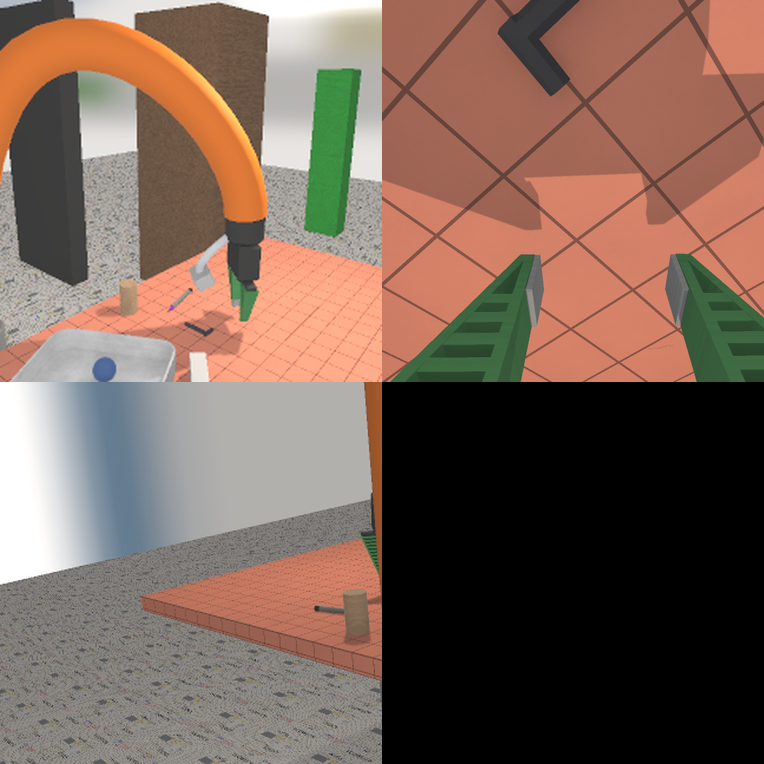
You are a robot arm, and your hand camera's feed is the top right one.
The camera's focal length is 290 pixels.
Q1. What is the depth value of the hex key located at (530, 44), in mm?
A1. about 77 mm

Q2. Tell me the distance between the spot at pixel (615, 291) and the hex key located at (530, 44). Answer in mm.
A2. about 103 mm

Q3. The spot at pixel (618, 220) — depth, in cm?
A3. about 11.0 cm

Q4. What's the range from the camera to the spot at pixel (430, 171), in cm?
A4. about 10.2 cm

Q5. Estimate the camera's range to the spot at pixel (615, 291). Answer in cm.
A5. about 12.8 cm

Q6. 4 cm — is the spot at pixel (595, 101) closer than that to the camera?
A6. no

